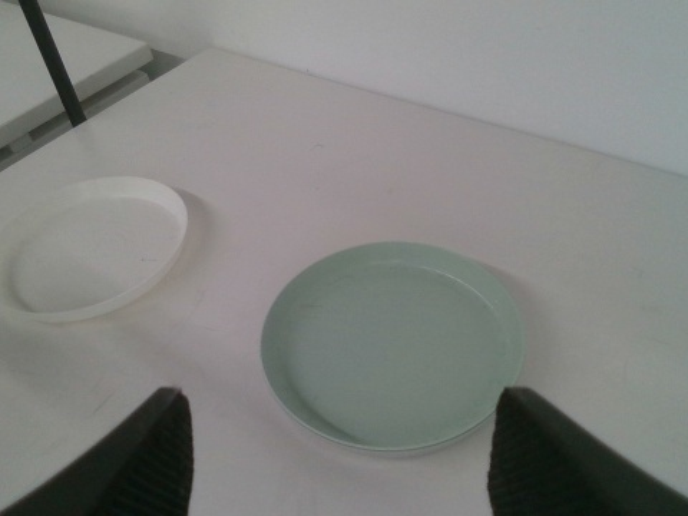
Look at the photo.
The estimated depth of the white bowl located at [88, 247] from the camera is 60 cm.
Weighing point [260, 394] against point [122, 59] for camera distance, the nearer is point [260, 394].
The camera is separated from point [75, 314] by 52 cm.
